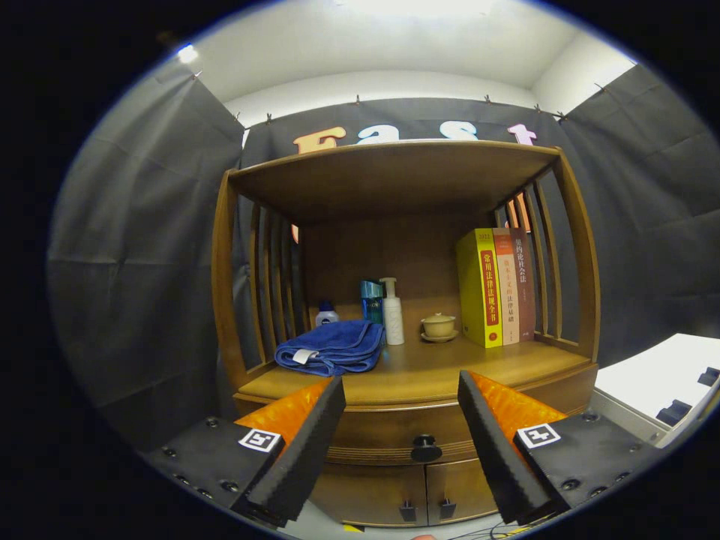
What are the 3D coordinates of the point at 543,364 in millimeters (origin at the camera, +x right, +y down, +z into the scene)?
(264, 161, 261)

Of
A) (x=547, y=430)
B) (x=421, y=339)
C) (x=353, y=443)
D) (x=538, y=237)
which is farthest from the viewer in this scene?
(x=421, y=339)

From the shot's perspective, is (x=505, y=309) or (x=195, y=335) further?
(x=195, y=335)

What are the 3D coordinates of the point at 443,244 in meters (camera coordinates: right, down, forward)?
(0.219, -0.078, 0.620)

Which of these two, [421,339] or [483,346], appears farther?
[421,339]

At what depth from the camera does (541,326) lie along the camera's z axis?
1.223 ft

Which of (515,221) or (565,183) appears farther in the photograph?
(515,221)

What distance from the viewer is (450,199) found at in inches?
20.57

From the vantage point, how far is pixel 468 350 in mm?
426

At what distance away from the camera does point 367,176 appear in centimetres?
40.9

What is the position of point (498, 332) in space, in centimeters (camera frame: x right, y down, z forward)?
(26.6, 14.1, 41.0)

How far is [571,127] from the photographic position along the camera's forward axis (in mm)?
790

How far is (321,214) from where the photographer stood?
0.593 metres

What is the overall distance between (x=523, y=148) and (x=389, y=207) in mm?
347

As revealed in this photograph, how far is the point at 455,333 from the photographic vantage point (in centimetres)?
52.9

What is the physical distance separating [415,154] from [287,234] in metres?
0.368

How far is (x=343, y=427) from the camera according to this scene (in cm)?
25.6

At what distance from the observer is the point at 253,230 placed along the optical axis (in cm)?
43.3

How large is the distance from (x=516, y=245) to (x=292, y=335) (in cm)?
53.5

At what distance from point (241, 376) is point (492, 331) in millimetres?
460

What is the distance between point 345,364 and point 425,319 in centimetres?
25.1

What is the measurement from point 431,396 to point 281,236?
0.476 m

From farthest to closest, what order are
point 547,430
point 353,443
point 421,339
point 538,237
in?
point 421,339, point 538,237, point 353,443, point 547,430
